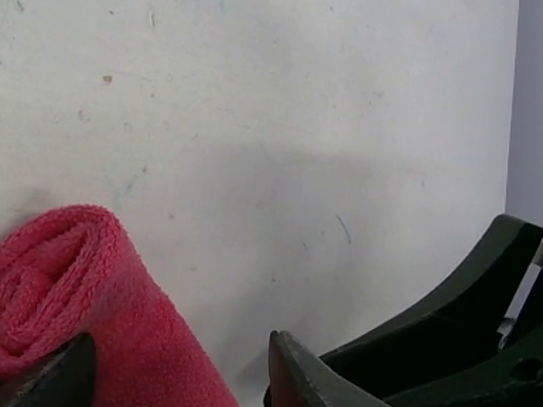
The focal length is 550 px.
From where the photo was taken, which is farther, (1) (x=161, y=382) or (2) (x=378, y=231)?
(2) (x=378, y=231)

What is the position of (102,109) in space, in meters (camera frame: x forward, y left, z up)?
(0.167, 0.052, 0.029)

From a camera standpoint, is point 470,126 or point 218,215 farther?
point 470,126

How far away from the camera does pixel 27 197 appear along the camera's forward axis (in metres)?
0.14

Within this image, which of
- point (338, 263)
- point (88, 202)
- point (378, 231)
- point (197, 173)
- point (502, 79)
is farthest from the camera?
point (502, 79)

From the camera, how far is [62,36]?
154mm

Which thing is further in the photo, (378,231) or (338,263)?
(378,231)

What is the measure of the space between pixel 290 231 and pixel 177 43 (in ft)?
0.35

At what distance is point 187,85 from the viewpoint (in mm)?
200

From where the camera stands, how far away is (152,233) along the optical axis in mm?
186

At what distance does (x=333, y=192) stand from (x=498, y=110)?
1.285ft

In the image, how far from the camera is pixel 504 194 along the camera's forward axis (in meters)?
0.67

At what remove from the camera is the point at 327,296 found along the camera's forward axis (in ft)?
0.98

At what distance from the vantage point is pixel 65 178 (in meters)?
0.15

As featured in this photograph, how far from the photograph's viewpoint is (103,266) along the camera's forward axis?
0.13 m

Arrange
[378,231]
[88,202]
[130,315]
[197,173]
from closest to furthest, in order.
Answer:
[130,315]
[88,202]
[197,173]
[378,231]

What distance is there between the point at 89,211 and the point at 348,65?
0.679 ft

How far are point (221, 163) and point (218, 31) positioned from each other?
0.163ft

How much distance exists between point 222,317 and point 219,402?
6.3 centimetres

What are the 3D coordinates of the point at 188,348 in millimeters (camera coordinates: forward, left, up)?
(155, 24, -42)

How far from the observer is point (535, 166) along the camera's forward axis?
2.351ft

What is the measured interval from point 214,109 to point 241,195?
0.04 metres

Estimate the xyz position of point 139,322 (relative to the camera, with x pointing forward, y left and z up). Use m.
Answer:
(0.144, 0.036, -0.032)
